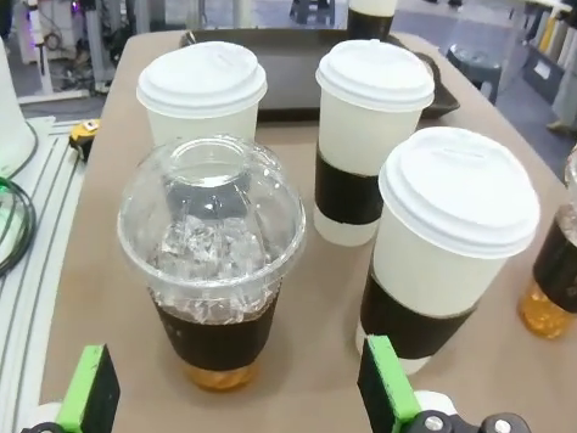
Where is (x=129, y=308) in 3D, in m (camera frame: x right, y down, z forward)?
(-0.128, 0.074, 0.334)

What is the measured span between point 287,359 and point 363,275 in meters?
0.108

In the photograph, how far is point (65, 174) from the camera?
26.25 inches

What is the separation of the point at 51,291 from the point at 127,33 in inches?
88.55

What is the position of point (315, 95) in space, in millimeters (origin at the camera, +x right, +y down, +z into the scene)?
(39, -171, 606)

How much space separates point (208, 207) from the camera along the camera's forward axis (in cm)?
17.9

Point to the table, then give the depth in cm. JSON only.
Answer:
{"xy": [308, 333], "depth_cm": 33.3}

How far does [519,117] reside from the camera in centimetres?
253.7

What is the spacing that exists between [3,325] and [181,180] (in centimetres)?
43.7

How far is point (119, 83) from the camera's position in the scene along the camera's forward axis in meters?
0.610

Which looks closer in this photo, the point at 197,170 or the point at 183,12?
the point at 197,170

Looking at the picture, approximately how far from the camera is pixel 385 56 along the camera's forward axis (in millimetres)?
317

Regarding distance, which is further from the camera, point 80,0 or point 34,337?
point 80,0

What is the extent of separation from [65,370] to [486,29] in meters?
4.817

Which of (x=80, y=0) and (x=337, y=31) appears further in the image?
(x=80, y=0)

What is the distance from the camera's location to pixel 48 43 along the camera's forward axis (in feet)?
8.270

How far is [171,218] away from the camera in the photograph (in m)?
0.178

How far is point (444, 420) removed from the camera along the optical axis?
8.8 centimetres
